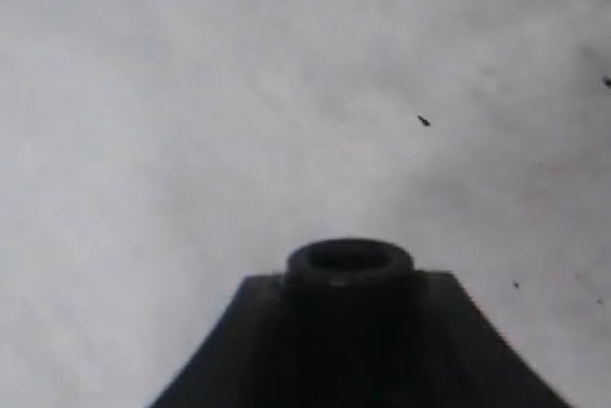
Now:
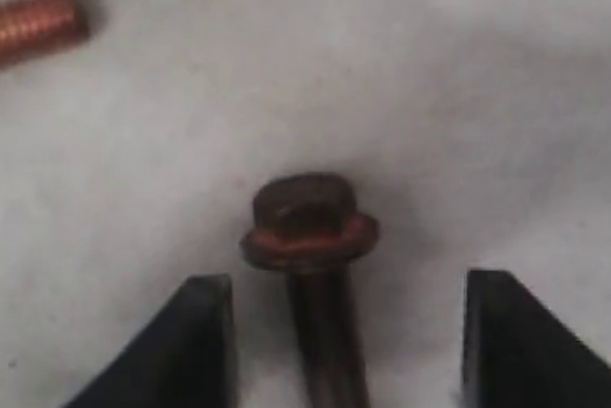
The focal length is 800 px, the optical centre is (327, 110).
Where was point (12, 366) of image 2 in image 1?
out of view
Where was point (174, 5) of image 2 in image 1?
out of view
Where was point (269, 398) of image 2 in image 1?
out of view
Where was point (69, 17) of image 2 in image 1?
out of view
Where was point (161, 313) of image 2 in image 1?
on the gripper
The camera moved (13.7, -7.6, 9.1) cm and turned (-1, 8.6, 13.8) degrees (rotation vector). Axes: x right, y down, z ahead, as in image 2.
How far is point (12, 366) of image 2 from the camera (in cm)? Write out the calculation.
Match in image 1: out of view, so can't triangulate
Depth ≈ 12.3 cm
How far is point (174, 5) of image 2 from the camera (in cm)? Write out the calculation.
Match in image 1: out of view, so can't triangulate
Depth ≈ 11.9 cm
